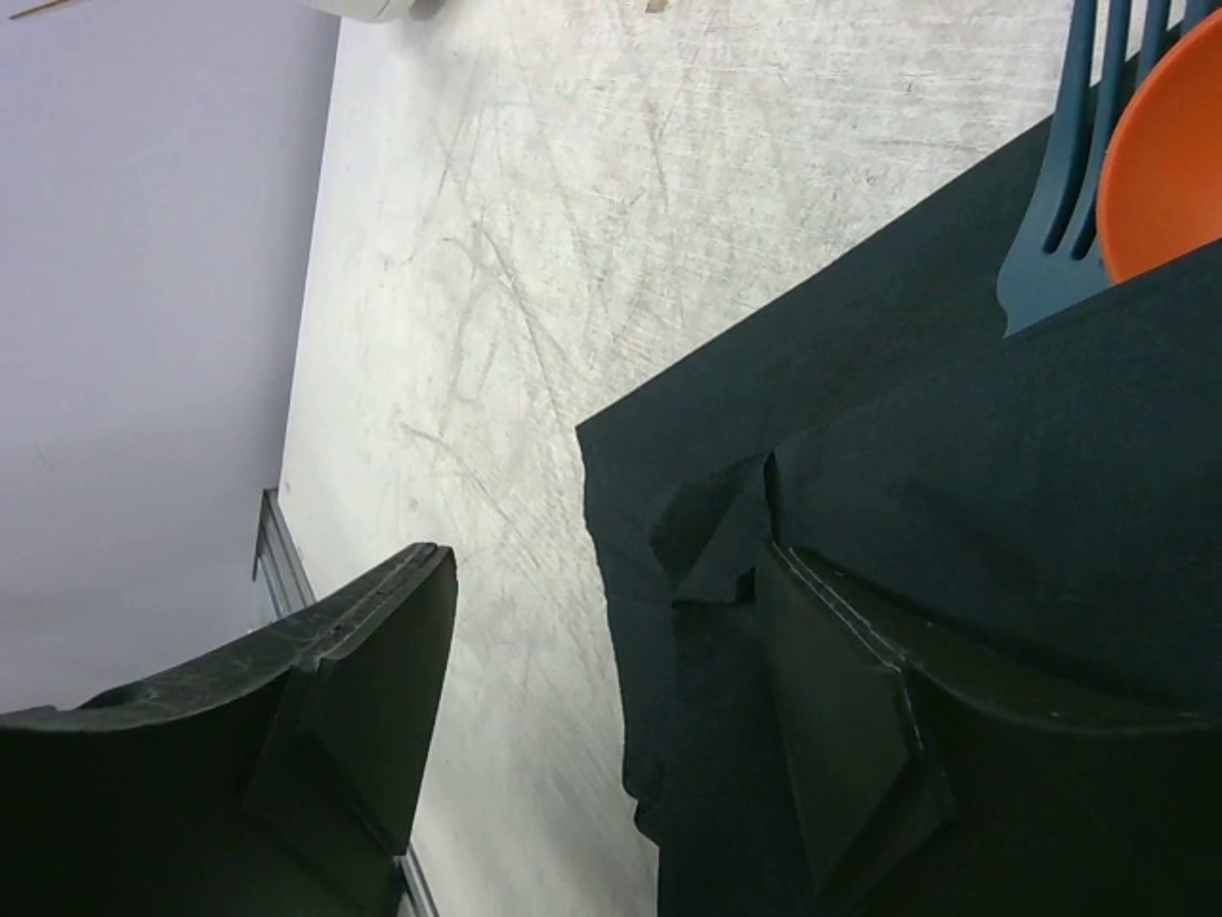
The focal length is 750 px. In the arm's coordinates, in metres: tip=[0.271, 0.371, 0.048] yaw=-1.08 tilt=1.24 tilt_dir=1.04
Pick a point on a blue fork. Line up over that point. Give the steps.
Blue fork: at (1054, 266)
Where the gripper would land: (688, 547)
Error right in the image ~ 0.072 m
Error up in the image ~ 0.045 m
Image right, in the arm's axes = (cos(yaw), sin(yaw)) = (cos(-1.08), sin(-1.08)) = (0.471, -0.882)
Image up, in the arm's axes = (-sin(yaw), cos(yaw)) = (0.882, 0.471)
Move = error right * image right + error up * image up = 0.072 * (0.471, -0.882) + 0.045 * (0.882, 0.471) = (0.074, -0.042) m
Target = tip + move = (0.271, 0.371) + (0.074, -0.042) = (0.345, 0.329) m
Length of the move = sqrt(0.074**2 + (-0.042)**2) = 0.085 m
Lined up before moving (within 0.02 m)? 0.085 >= 0.02, so no
